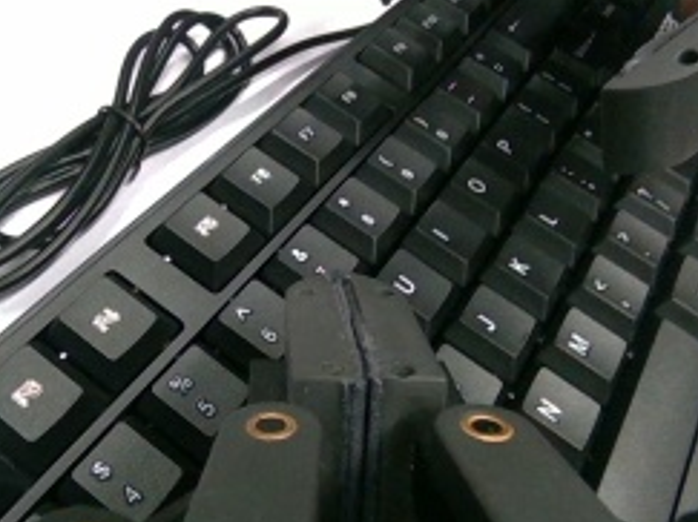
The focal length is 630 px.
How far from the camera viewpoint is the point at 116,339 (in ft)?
0.358

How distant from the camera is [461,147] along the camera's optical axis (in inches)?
6.56

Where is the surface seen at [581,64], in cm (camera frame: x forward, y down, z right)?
(20.1, -6.0, 7.0)

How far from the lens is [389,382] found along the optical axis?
72 millimetres

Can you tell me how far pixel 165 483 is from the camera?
3.86 inches

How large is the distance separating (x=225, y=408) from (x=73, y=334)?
31 mm

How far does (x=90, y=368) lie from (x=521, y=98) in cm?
13.7

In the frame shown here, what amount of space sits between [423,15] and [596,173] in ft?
0.226

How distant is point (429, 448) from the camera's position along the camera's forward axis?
0.068 m

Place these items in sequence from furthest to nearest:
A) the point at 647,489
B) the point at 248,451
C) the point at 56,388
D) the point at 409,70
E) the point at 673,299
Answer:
1. the point at 409,70
2. the point at 673,299
3. the point at 647,489
4. the point at 56,388
5. the point at 248,451

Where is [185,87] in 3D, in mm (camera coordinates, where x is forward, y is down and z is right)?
(167, -47, -45)

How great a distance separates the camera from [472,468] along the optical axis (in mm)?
61

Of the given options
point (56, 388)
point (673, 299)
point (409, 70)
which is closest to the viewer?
point (56, 388)

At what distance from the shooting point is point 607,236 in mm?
161

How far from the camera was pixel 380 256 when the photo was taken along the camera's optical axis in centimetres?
14.1

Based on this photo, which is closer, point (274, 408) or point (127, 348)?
point (274, 408)

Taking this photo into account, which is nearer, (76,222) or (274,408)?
(274,408)

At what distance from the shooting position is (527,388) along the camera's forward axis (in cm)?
13.0

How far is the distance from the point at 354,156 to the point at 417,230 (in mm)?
26

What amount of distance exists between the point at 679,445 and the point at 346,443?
0.303ft

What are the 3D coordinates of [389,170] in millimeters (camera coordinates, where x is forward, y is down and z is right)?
(153, -22, 9)

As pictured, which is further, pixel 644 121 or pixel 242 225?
pixel 242 225

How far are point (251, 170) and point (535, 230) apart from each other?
6.9cm
